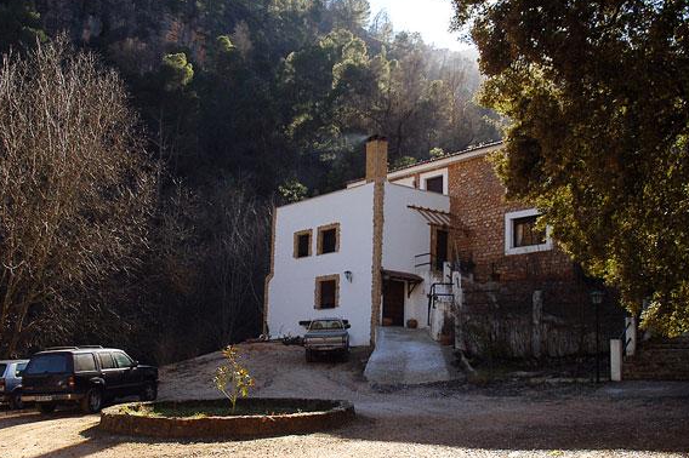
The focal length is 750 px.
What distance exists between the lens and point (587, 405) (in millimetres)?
13822

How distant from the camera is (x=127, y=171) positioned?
103 ft

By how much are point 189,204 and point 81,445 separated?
29038 millimetres

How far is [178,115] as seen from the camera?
42309 mm

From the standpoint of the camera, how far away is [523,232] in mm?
26309

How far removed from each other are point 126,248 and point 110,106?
5137mm

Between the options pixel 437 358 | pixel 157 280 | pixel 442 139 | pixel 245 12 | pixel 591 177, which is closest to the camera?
pixel 591 177

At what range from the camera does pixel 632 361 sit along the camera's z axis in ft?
56.0

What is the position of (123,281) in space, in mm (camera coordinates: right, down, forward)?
(-9754, 2335, 33263)

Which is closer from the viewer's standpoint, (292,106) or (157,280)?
(157,280)

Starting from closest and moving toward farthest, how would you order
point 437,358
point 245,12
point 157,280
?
point 437,358, point 157,280, point 245,12

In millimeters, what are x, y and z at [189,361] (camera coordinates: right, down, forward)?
(-5394, 4644, 26184)

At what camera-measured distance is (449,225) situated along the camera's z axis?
28.1 metres

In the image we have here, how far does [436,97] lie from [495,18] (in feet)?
121

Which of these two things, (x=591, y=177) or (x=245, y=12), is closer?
(x=591, y=177)

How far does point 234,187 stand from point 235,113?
4.80m

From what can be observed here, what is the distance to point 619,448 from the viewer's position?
8.92 m

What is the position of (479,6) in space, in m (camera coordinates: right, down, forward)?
(1.64, -2.69, 9.05)

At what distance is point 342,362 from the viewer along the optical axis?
76.9 feet

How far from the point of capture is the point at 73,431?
12.1 metres

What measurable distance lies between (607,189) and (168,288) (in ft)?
99.9

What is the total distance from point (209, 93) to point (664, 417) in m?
37.2

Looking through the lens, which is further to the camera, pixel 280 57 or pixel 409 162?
pixel 280 57
